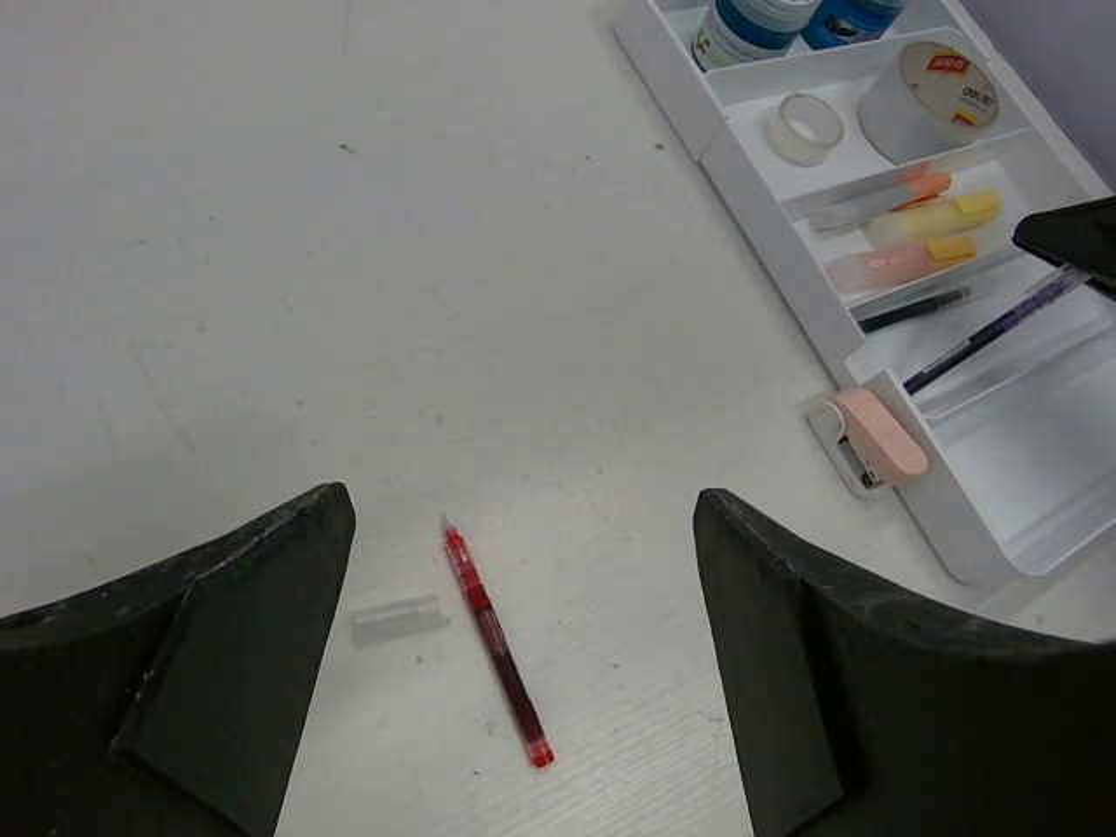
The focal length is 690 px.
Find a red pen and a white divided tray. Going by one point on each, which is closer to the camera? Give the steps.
Red pen: at (459, 553), depth ~ 32.9 cm
White divided tray: at (1017, 492), depth ~ 42.7 cm
Comparison: 32.9 < 42.7
Closer to the camera: red pen
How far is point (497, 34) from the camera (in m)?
0.47
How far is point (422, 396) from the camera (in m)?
0.36
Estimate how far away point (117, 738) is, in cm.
7.1
